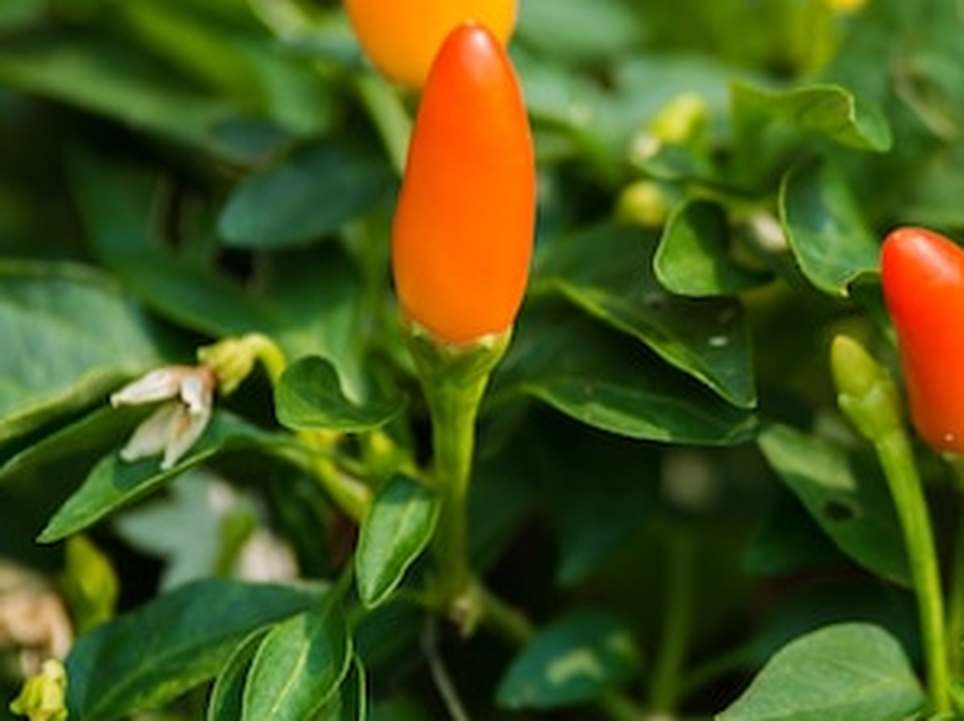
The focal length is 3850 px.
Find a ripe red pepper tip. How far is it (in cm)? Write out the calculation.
Position in the image: (467, 195)
Endpoints: (457, 344), (477, 24)
Size in pixels = √((477 - 457)² + (344 - 24)²) = 321 px
Physical size ≈ 2.2 cm
Depth = focal length × physical size / size in pixels = 3850 × 2.2 / 321 = 26.4 cm
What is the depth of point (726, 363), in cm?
28.0
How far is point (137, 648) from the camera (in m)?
0.276
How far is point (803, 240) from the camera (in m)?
0.281
